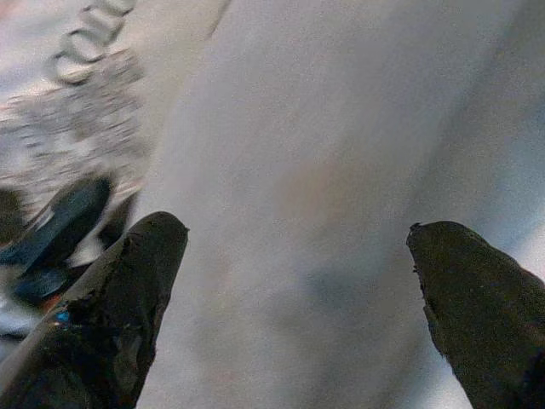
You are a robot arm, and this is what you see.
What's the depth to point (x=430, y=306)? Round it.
roughly 0.09 m
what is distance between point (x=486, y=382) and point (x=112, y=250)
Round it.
roughly 0.08 m
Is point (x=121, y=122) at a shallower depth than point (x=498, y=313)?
no
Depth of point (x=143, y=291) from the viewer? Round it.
roughly 0.07 m
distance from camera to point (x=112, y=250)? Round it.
roughly 0.08 m
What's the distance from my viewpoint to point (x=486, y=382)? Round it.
roughly 0.07 m
